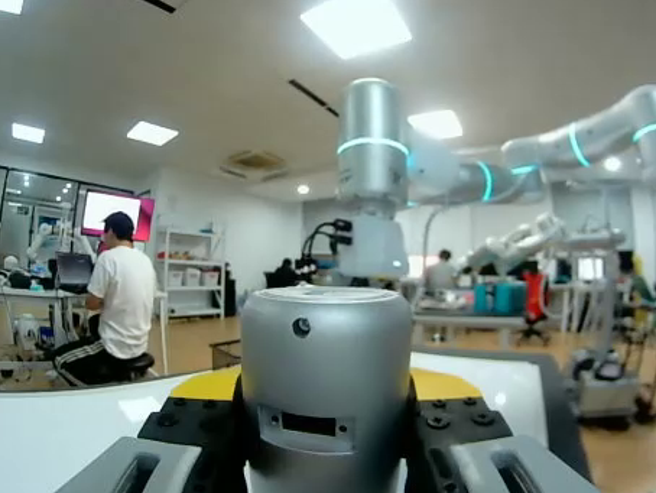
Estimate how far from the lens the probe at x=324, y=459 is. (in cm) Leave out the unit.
6.6
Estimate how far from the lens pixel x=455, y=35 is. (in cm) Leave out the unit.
172.0
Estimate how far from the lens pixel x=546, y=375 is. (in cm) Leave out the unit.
49.1
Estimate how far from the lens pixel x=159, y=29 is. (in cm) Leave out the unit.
163.7
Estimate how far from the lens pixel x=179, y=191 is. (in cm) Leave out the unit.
476.8
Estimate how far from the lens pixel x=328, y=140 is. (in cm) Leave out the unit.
378.9
